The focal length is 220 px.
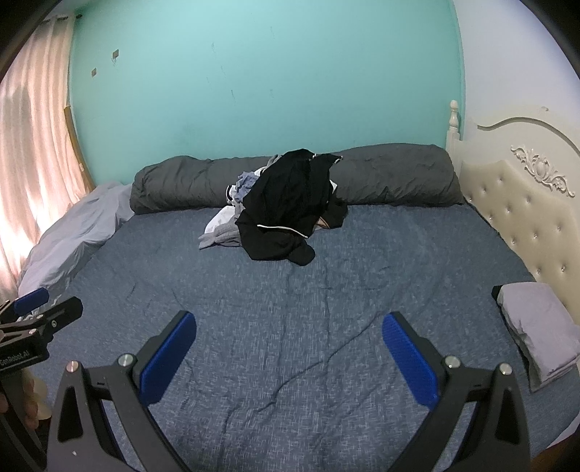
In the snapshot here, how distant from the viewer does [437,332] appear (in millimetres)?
459

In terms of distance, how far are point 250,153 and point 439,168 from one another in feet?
3.418

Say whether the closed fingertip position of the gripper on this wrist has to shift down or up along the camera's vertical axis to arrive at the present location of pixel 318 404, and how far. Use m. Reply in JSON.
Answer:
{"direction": "down", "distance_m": 0.282}

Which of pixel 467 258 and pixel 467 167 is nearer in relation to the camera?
pixel 467 258

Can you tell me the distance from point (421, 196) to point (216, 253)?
3.075 feet

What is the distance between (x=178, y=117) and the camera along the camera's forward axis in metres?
1.069

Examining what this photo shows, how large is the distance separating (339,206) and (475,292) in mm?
652

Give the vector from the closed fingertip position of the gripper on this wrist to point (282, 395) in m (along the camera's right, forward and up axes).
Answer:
(-0.016, 0.269, -0.271)

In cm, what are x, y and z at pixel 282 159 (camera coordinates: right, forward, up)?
(-3.3, 94.6, 40.2)

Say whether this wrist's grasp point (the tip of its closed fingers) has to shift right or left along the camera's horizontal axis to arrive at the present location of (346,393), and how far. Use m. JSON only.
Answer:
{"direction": "right", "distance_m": 0.117}

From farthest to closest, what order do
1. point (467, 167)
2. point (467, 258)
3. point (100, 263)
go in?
point (467, 167) → point (100, 263) → point (467, 258)

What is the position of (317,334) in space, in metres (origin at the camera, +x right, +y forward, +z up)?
(0.066, 0.510, -0.205)

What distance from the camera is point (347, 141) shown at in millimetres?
1127

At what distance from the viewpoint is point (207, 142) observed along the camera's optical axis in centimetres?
117.6

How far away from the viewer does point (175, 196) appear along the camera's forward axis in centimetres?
100.6

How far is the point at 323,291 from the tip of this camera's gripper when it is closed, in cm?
50.8

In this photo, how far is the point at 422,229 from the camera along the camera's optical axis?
31.81 inches

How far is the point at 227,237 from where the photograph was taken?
81.6 centimetres

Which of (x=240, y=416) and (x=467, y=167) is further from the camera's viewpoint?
(x=467, y=167)

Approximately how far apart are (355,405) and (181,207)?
3.687ft

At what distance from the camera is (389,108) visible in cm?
96.8

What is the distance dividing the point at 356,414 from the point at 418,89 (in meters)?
1.464

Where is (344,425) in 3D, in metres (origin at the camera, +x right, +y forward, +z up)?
(0.107, 0.329, -0.345)

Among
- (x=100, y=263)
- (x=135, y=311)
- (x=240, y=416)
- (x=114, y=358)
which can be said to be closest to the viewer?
(x=240, y=416)

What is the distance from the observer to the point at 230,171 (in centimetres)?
103.4

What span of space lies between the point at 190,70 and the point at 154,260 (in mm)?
1092

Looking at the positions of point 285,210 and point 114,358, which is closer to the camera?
point 114,358
